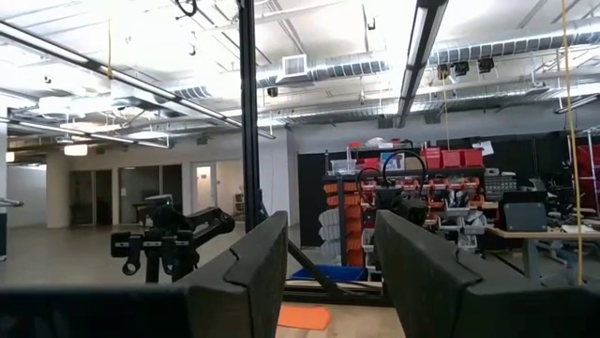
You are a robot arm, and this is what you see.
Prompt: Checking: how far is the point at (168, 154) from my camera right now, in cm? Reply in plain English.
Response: The point at (168, 154) has a depth from the camera of 543.2 cm.

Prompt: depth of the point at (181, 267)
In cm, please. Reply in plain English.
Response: From the lens, the point at (181, 267) is about 86.9 cm away.

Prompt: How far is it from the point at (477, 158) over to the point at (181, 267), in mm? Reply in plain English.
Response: The segment joining the point at (477, 158) and the point at (181, 267) has a length of 2108 mm.

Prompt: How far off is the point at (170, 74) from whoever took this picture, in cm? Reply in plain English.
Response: The point at (170, 74) appears at a camera distance of 394.2 cm.

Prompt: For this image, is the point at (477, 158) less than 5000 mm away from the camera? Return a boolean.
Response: true

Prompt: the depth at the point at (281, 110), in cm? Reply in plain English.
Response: The point at (281, 110) lies at roughly 499.0 cm from the camera.

